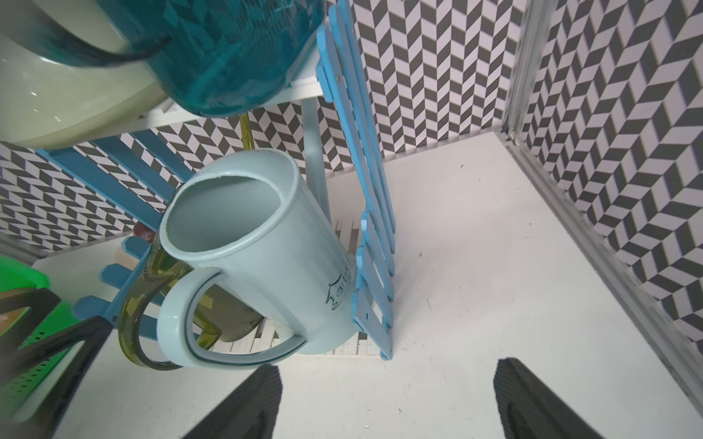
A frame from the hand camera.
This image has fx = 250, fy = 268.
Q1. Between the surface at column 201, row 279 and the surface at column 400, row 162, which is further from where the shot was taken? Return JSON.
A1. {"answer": "surface at column 400, row 162"}

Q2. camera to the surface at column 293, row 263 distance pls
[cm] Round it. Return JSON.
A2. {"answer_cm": 20}

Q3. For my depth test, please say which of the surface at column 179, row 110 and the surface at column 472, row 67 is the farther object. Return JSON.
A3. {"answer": "surface at column 472, row 67"}

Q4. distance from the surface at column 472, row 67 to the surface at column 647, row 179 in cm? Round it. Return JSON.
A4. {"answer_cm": 29}

